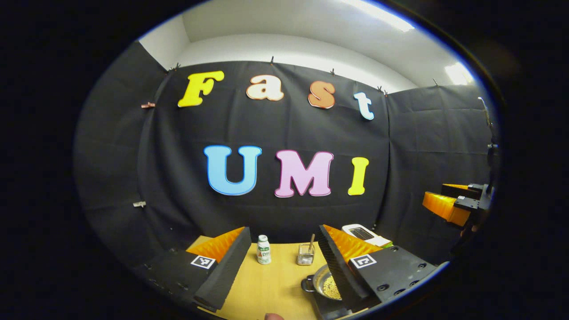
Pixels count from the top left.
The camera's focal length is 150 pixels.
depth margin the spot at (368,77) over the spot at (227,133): 13 centimetres
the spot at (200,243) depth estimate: 59 centimetres
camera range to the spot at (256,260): 53 centimetres
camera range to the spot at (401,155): 83 centimetres
